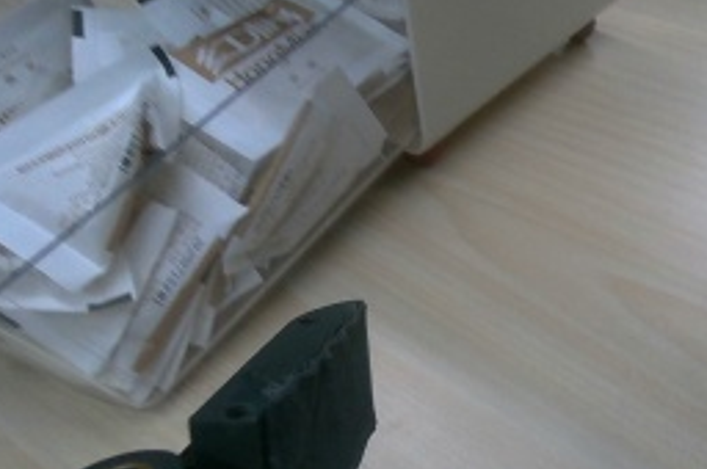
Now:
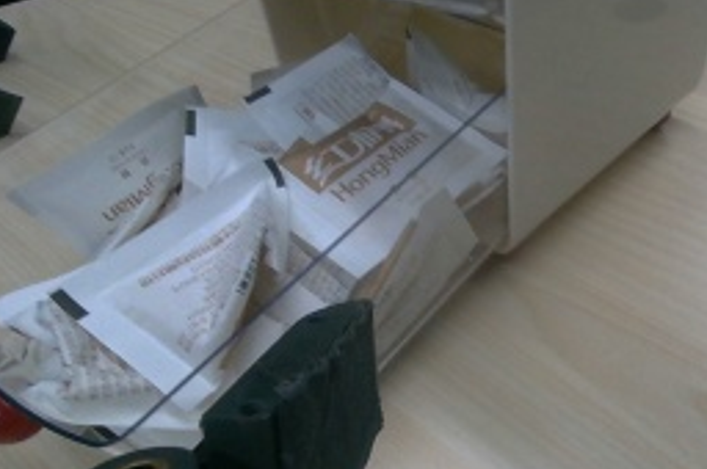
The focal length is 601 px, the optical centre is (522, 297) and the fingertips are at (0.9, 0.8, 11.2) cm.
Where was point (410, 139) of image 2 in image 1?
[309, 30]
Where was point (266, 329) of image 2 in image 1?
[160, 216]
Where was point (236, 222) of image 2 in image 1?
[123, 111]
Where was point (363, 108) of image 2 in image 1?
[261, 4]
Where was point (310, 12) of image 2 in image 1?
out of view
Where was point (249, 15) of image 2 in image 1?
out of view
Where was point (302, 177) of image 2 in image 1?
[194, 67]
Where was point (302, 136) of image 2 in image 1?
[198, 34]
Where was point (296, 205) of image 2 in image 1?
[188, 94]
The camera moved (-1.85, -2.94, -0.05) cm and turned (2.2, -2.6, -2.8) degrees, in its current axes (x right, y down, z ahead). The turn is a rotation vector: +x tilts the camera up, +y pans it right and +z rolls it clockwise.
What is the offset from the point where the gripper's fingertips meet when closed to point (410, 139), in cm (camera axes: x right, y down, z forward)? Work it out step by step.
Same point in image 1: (309, 30)
Lens distortion: small
Corrected for the turn = (309, 30) rotated by (-2.2, 2.6, 2.8) degrees = (355, 52)
Shift in y = 52 - 139 = -87 px
Pixels from centre = 52 - 297 = -245 px
Depth = (focal length * move down - pixels from centre * move ahead) / shift = (601 * (-2.94) - (-245) * (-0.05)) / (-87) = (-1766.94 - 12.25) / (-87) = -1779.19 / (-87) = 20.5 cm
Right of the camera = (x - centre x) * depth / focal length = (410 - 522) * 20.5 / 601 = -3.8 cm
Down from the camera = (y - centre y) * depth / focal length = (139 - 297) * 20.5 / 601 = -5.4 cm
Offset = (right, down, depth) - fingertips = (-3.8, -5.4, 20.5) - (0.9, 0.8, 11.2) = (-4.7, -6.2, 9.3) cm
Between the fingers? no
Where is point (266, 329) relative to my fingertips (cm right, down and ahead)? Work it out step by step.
Same point in image 1: (160, 216)
Lens distortion: small
Corrected for the turn = (160, 216) rotated by (-2.2, 2.6, 2.8) degrees = (201, 225)
Shift in y = 225 - 329 = -104 px
Pixels from centre = 225 - 297 = -72 px
Depth = (focal length * move down - pixels from centre * move ahead) / shift = (601 * (-2.94) - (-72) * (-0.05)) / (-104) = (-1766.94 - 3.6) / (-104) = -1770.54 / (-104) = 17.0 cm
Right of the camera = (x - centre x) * depth / focal length = (266 - 522) * 17.0 / 601 = -7.2 cm
Down from the camera = (y - centre y) * depth / focal length = (329 - 297) * 17.0 / 601 = 0.9 cm
Offset = (right, down, depth) - fingertips = (-7.2, 0.9, 17.0) - (0.9, 0.8, 11.2) = (-8.1, 0.1, 5.8) cm
Between the fingers? no
